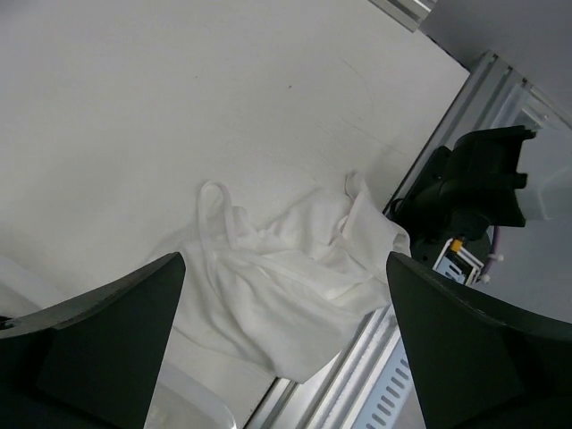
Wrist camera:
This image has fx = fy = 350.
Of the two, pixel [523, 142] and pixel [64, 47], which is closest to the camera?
Pixel [523, 142]
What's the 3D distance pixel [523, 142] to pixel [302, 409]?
Approx. 31.4 centimetres
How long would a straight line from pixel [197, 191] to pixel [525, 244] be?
Approx. 42.4 centimetres
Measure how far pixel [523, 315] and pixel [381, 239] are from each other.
Approx. 29.1 centimetres
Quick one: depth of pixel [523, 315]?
Approx. 8.2 centimetres
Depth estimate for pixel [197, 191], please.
Approx. 37.1 centimetres
